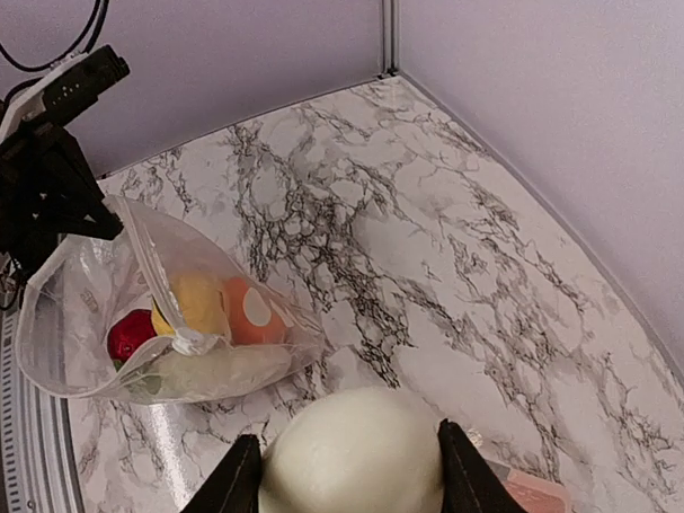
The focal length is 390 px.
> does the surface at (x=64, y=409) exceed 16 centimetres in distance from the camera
yes
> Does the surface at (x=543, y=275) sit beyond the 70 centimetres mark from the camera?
no
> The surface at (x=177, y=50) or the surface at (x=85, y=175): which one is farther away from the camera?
the surface at (x=177, y=50)
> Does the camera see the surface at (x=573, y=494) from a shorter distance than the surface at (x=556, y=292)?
yes
